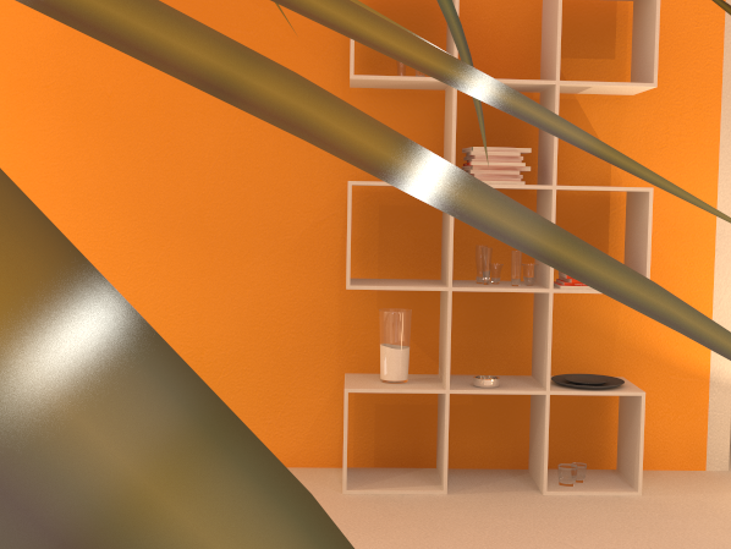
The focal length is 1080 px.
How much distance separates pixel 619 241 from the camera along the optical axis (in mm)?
4567

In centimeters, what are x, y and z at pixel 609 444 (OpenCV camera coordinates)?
(105, 73, 464)

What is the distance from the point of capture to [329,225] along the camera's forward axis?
4.55 metres

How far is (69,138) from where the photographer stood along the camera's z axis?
14.8ft

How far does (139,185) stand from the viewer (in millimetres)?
4523

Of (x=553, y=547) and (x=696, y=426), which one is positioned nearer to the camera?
(x=553, y=547)

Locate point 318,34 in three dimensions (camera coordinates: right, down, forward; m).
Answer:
(-0.19, -0.99, 4.49)

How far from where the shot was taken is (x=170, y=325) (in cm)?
457

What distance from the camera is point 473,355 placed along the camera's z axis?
181 inches

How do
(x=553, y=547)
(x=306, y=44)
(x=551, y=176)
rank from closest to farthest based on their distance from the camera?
(x=553, y=547) → (x=551, y=176) → (x=306, y=44)

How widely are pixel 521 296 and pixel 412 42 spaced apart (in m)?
4.33

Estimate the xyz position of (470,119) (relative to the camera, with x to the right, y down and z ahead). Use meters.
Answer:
(0.44, -0.65, 4.52)

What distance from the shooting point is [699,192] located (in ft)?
14.9

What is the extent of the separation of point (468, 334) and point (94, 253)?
1.60 m

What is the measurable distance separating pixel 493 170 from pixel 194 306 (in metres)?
1.38

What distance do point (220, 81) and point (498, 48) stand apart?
14.5ft

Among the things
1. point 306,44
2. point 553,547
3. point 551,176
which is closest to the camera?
point 553,547

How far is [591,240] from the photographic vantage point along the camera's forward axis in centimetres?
457

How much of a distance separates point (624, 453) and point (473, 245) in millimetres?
1068

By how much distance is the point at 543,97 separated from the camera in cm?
438

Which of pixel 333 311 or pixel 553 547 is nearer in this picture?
pixel 553 547

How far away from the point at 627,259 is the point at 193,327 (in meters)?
1.83
